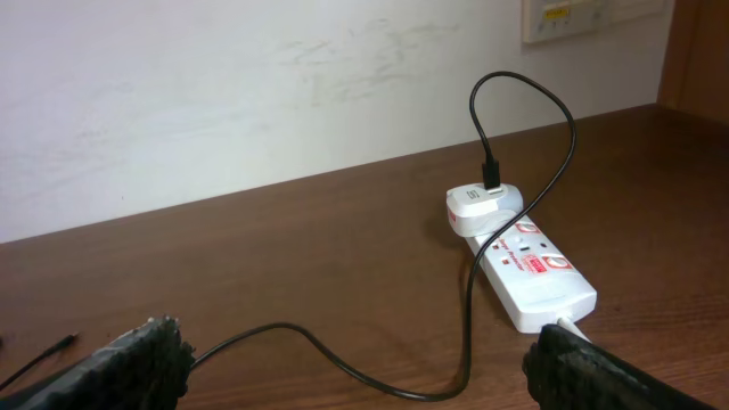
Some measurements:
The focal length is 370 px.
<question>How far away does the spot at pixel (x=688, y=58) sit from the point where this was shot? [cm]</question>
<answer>55.5</answer>
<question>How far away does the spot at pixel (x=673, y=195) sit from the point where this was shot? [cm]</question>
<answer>40.1</answer>
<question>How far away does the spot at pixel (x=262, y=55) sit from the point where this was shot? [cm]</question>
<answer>53.3</answer>
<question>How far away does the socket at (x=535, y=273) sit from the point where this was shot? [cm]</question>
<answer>30.2</answer>
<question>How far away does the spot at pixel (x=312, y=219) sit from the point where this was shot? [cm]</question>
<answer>50.3</answer>
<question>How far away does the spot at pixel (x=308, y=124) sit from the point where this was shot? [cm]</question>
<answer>58.7</answer>
